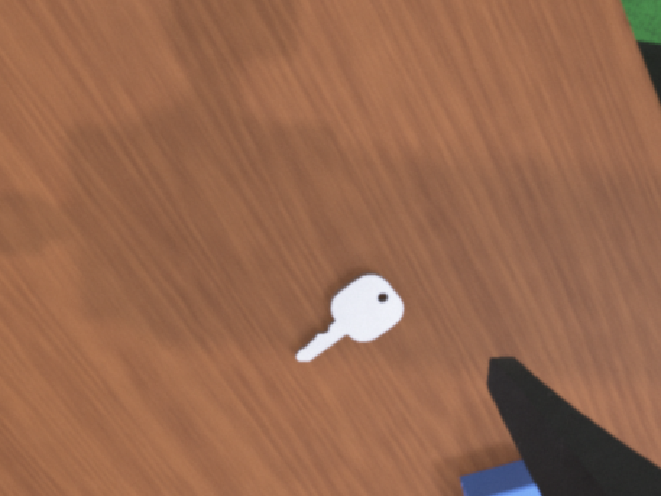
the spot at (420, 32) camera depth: 23.1 centimeters
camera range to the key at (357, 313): 25.8 centimeters
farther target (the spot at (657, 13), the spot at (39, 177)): the spot at (657, 13)
